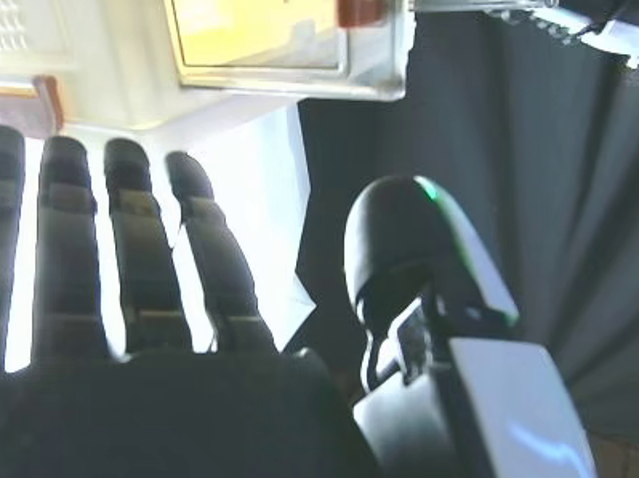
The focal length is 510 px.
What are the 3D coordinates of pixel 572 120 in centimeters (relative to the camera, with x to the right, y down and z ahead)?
(35.4, -16.5, 78.1)

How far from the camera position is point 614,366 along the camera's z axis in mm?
911

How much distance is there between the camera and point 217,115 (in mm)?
217

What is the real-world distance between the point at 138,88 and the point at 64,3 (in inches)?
1.61

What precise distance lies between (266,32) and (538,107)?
2.296 ft

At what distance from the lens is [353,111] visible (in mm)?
892

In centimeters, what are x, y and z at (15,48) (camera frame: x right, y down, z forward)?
(-13.0, -8.3, 21.0)

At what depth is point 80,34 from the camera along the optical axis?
19.0 cm

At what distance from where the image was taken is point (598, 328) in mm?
897

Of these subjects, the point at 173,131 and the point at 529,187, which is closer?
the point at 173,131

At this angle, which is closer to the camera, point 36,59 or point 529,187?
point 36,59

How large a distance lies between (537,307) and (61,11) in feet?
2.96

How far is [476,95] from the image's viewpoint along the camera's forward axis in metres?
0.81

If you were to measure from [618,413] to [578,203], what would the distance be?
410 millimetres

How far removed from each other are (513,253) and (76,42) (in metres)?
0.83

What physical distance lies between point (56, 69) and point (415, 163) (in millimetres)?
741

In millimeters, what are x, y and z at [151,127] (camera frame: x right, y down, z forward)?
(-67, -45, 201)

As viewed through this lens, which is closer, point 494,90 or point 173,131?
point 173,131

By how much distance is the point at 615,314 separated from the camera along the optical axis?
0.87m

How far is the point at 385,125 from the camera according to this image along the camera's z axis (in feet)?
2.90

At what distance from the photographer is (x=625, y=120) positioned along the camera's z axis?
756mm
